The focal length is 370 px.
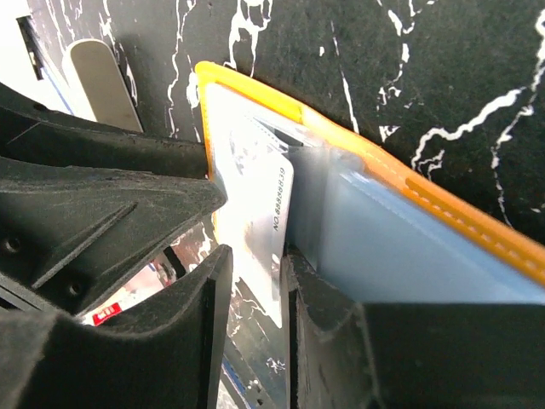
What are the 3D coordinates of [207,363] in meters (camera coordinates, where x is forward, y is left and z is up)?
(0.093, 0.017, -0.040)

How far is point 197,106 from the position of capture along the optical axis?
178mm

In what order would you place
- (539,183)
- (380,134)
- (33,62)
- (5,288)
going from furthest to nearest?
(33,62) → (5,288) → (380,134) → (539,183)

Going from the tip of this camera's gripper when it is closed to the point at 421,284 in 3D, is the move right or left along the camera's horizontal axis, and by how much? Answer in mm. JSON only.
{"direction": "right", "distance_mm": 45}

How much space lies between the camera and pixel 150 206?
147mm

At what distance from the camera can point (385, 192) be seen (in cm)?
9.6

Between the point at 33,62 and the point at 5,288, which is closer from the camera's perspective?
the point at 5,288

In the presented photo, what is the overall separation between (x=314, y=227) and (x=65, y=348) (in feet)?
0.301

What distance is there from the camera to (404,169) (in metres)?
0.095

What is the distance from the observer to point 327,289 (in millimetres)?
94

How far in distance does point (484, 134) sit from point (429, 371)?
64 millimetres

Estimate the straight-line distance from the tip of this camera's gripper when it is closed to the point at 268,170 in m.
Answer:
0.041

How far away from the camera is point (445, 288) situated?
0.088m

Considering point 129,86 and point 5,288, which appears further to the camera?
point 129,86

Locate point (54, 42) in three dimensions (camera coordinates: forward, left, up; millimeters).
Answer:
(386, 229, 170)

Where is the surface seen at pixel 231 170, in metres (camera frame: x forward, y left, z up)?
(0.148, 0.016, 0.013)

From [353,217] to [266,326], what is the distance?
13.9 centimetres

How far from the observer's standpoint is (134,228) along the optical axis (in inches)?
5.94

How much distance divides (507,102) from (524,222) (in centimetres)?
2.6

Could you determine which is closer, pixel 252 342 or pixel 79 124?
pixel 79 124

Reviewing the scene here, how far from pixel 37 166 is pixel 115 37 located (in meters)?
0.137

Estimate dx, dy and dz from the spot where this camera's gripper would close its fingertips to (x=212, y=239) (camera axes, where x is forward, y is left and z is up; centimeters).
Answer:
(8.8, 3.1, -0.4)

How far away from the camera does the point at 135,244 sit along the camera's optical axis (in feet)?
0.508

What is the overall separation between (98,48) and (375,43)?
0.694 ft

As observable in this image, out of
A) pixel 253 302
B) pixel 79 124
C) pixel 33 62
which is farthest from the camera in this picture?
pixel 33 62

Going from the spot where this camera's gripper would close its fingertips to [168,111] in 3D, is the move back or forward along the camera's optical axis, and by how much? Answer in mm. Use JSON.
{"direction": "forward", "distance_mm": 61}

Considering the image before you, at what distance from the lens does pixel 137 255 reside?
157 millimetres
